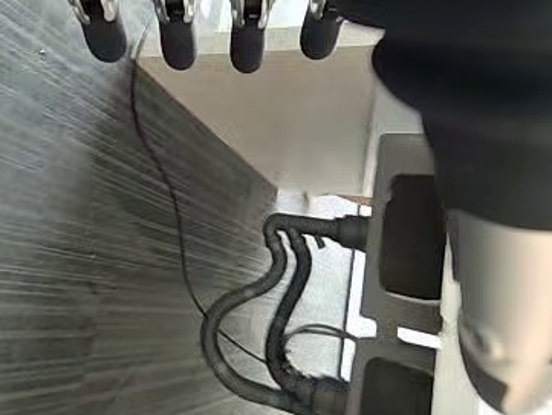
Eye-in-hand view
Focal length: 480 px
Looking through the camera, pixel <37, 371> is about 84.4 centimetres away.
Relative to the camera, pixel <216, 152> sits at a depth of 132.2 centimetres.
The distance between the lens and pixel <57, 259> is 85.4 centimetres.
